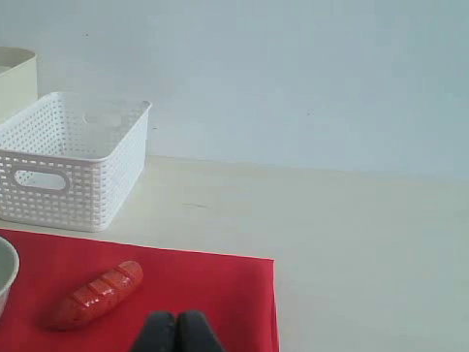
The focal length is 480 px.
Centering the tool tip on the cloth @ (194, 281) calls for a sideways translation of 2.1 centimeters to the right.
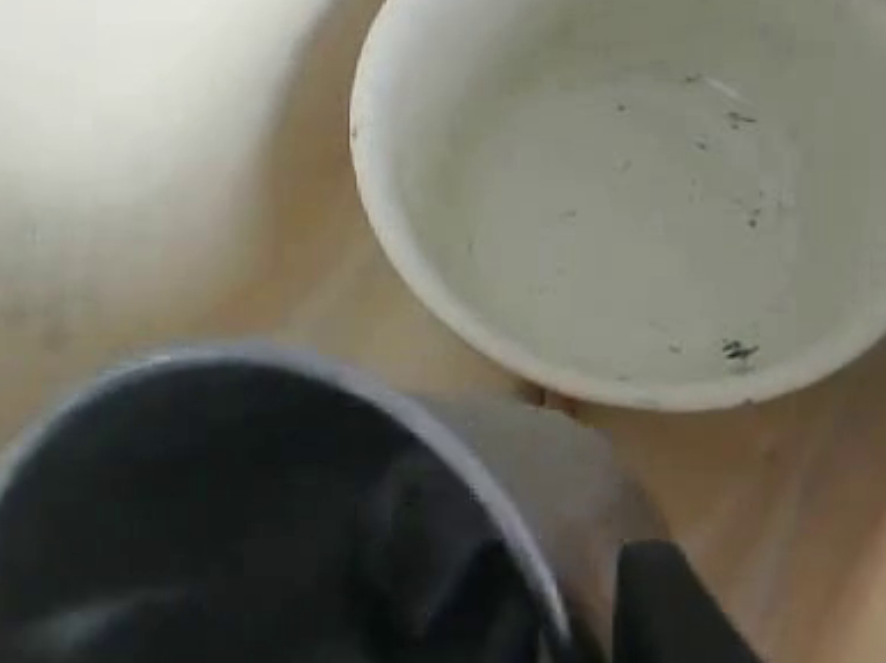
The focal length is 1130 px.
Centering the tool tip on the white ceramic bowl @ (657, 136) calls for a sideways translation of 2.3 centimeters to the right.
